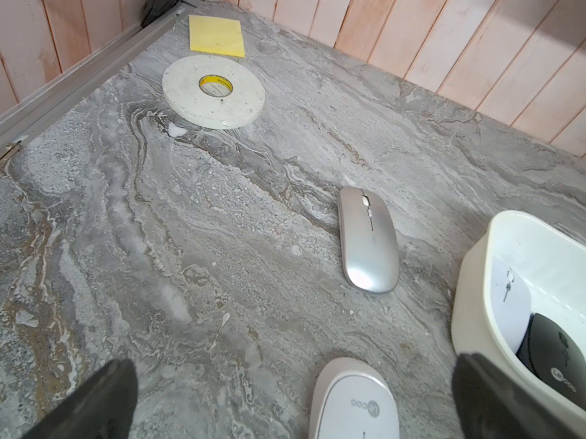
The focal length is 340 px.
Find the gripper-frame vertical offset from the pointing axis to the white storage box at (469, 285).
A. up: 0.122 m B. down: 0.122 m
B
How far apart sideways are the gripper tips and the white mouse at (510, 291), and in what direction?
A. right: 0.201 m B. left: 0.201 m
A
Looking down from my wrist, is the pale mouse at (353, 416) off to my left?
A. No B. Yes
A
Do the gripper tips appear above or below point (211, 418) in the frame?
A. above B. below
A
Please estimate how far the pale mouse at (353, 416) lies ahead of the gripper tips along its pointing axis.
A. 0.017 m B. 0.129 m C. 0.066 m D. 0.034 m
C
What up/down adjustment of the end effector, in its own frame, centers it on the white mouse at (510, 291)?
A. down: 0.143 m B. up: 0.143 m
A
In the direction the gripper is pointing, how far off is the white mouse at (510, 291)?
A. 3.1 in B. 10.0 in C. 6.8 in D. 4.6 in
C
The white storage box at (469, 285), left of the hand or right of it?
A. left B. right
B
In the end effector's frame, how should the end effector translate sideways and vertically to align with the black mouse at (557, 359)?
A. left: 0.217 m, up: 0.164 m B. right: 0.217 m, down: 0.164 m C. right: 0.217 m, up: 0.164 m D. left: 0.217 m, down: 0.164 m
B
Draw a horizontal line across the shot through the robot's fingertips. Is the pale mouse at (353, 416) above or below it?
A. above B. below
B
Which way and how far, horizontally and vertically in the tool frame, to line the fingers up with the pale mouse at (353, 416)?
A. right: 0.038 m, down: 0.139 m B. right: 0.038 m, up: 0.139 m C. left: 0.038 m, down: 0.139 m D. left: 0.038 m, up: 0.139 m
A
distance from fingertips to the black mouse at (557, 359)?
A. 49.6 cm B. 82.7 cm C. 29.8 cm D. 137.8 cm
C
